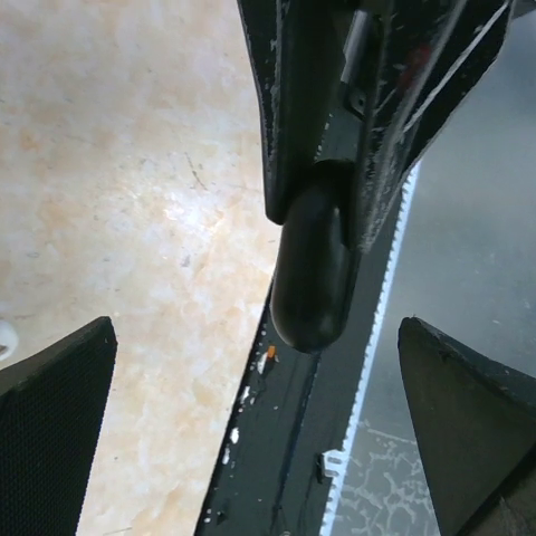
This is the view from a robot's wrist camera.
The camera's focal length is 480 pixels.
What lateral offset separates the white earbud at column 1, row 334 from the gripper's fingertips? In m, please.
0.151 left
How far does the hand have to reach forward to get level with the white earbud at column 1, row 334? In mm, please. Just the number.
71
